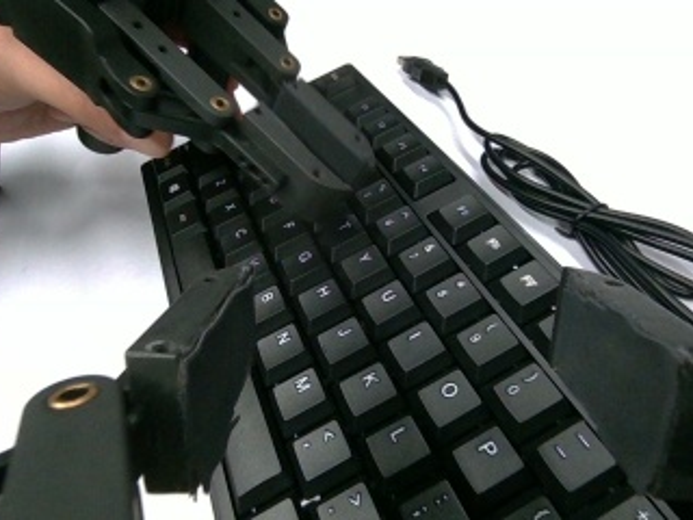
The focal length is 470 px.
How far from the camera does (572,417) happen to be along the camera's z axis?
123 millimetres

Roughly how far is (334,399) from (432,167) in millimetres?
99

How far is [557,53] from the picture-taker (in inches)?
10.10

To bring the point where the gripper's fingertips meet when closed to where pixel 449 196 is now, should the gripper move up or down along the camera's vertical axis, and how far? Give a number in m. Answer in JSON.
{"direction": "up", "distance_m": 0.031}

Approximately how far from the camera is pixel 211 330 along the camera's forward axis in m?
0.071

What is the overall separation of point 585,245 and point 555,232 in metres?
0.014

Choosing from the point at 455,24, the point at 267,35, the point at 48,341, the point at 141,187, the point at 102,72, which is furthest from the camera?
the point at 455,24

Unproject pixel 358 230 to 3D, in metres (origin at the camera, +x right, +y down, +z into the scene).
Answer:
(0.005, -0.011, 0.180)

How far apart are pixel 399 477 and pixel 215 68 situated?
0.160 metres

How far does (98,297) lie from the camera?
220mm

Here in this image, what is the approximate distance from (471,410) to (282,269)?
0.086 m

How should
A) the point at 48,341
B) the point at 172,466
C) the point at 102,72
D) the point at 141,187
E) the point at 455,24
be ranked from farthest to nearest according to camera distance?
the point at 455,24
the point at 141,187
the point at 48,341
the point at 102,72
the point at 172,466

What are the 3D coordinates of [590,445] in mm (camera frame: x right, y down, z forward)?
(61, 46, 115)

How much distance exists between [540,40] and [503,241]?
0.173m

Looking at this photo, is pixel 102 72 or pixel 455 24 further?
pixel 455 24

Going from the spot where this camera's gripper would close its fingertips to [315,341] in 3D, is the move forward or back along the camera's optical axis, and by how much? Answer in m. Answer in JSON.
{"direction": "forward", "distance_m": 0.045}

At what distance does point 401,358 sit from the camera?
0.470 feet

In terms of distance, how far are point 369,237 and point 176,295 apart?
82 mm

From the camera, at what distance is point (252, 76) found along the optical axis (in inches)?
6.96

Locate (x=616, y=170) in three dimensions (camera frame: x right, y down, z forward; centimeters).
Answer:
(11.4, -3.8, 19.6)

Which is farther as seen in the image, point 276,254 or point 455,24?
point 455,24

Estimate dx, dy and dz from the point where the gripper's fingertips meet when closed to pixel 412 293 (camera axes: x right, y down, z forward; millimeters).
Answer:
(12, 5, 50)

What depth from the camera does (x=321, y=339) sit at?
0.155m

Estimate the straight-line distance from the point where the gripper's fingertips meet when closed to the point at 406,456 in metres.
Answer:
0.048

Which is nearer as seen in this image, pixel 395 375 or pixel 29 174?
pixel 395 375

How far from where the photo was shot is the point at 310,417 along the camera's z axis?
0.141 m

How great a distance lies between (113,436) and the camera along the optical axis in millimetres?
54
